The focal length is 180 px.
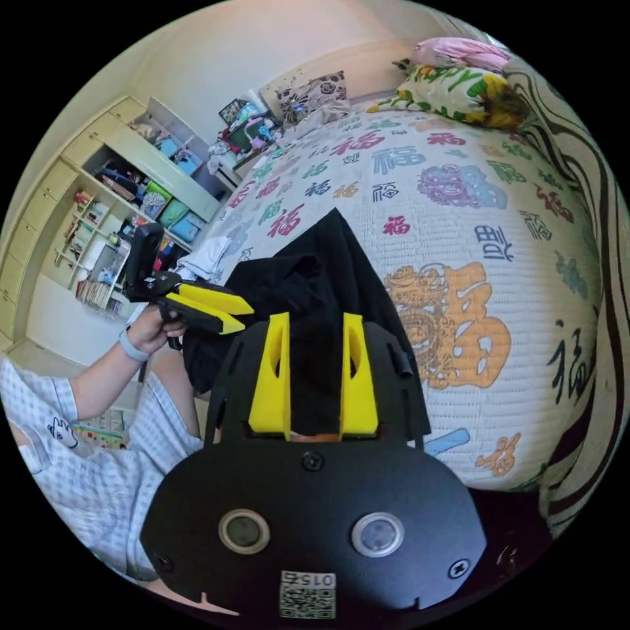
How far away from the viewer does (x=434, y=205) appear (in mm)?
249

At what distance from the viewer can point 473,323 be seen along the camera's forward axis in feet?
0.57

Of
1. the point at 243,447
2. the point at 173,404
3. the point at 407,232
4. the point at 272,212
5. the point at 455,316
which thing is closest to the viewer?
the point at 243,447

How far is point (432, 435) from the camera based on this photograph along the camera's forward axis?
155 mm

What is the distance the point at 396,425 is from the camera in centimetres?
5.8

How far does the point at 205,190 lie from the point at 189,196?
286 mm

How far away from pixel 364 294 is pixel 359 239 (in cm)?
11.8

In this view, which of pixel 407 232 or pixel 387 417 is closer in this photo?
pixel 387 417

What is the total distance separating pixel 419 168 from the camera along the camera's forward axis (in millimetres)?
295

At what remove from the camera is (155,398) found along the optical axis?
0.36m

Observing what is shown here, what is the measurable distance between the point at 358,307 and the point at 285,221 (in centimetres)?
34.4

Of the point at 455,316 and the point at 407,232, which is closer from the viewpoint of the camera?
the point at 455,316

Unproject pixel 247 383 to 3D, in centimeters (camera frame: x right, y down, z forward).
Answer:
(-2.8, 2.7, 7.3)

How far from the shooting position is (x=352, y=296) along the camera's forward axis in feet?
0.83

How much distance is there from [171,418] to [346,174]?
0.78 meters

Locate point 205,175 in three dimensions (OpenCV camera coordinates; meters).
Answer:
(-1.694, -2.272, 2.092)

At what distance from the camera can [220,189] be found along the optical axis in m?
2.40

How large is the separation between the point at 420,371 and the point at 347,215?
1.036 ft

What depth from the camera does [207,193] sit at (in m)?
2.10

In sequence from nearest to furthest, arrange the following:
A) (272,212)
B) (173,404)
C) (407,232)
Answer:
(407,232) → (173,404) → (272,212)

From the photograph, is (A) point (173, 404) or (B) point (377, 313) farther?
(A) point (173, 404)

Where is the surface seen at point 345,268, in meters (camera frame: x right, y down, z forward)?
(0.050, -0.078, 0.273)

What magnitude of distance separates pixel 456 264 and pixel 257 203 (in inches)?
27.97
